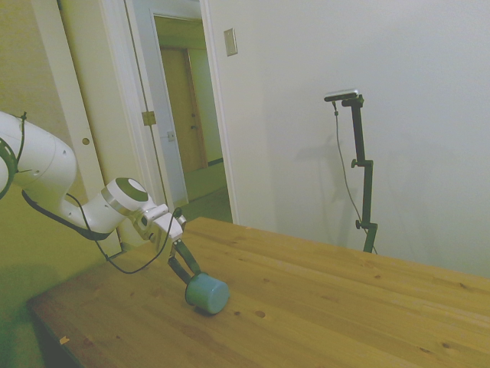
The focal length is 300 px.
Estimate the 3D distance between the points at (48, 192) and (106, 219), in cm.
18.7
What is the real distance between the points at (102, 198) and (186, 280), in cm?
30.6
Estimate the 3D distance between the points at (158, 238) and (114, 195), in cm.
16.6
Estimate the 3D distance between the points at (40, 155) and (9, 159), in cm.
8.9
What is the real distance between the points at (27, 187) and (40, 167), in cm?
5.6
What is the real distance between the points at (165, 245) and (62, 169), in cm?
32.6
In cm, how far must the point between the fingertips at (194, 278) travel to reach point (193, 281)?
4.0
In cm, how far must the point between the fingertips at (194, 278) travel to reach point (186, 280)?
4.3
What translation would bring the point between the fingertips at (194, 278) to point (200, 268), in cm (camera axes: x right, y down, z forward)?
1.8, -3.4, -2.9
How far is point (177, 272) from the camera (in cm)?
83.0
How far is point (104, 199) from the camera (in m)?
0.74
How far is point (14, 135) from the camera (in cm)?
47.8
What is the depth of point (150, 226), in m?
0.78
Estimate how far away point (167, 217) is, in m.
0.76
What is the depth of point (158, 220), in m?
0.75
